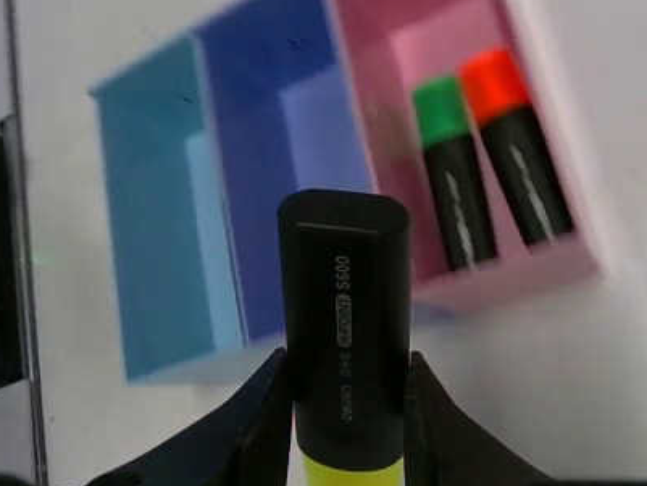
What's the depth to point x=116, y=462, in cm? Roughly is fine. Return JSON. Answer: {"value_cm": 40}
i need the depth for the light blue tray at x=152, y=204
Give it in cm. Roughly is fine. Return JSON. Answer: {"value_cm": 37}
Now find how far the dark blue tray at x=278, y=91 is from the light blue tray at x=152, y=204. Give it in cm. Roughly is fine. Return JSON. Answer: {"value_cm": 10}
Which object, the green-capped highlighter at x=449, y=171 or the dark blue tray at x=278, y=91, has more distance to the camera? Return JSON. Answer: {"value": "dark blue tray"}
